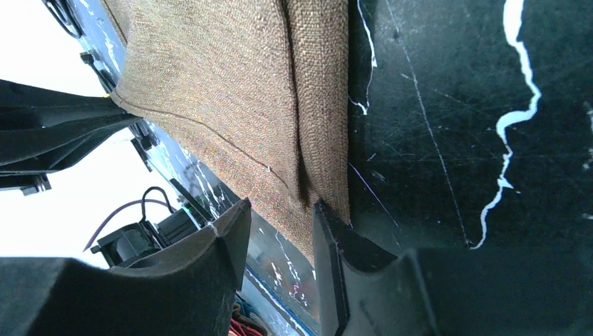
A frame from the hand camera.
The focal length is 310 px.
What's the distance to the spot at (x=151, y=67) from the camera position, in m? ~0.192 m
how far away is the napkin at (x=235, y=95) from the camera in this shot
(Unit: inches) ~5.7 in
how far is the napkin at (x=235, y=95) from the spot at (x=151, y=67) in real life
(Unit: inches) ~3.3 in
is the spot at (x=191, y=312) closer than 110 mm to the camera yes
